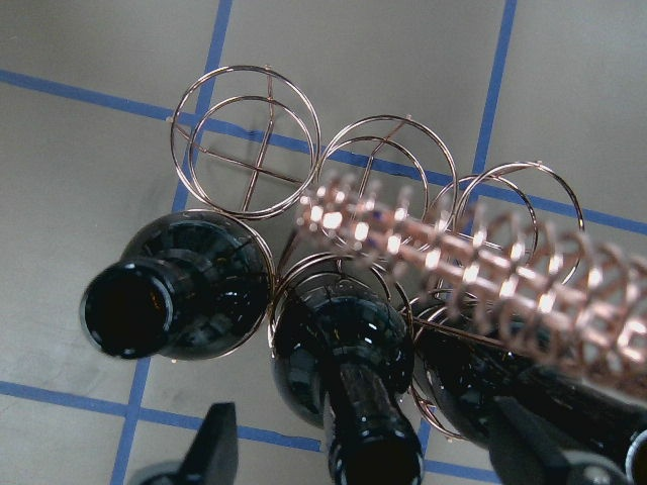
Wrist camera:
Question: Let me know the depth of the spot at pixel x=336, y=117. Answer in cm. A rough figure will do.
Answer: 39 cm.

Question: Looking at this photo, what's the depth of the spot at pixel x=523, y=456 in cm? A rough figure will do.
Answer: 11 cm.

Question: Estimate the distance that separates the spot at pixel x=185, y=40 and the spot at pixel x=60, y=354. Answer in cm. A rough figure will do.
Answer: 27 cm.

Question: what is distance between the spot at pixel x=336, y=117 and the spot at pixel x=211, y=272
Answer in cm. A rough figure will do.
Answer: 23 cm.

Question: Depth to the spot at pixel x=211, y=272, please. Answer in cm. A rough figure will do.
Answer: 20 cm.

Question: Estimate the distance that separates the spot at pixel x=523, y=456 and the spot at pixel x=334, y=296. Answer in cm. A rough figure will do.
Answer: 13 cm.

